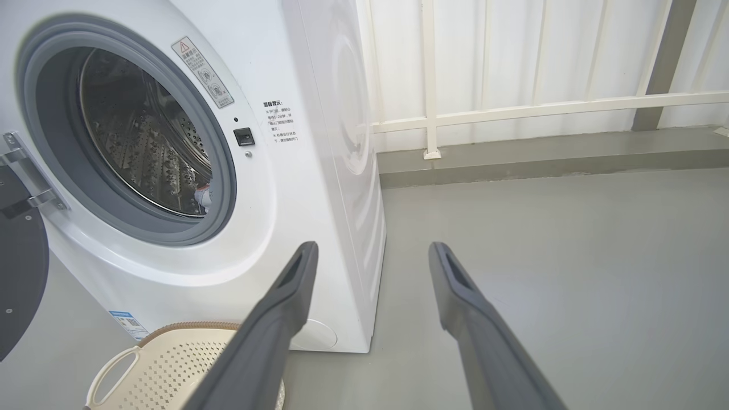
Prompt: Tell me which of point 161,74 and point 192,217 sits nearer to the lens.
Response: point 161,74

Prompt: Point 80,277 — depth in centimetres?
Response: 52.1

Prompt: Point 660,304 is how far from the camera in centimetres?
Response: 51.8

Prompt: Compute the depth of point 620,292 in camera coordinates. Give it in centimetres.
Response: 55.8

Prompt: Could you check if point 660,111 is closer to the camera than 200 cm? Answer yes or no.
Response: yes

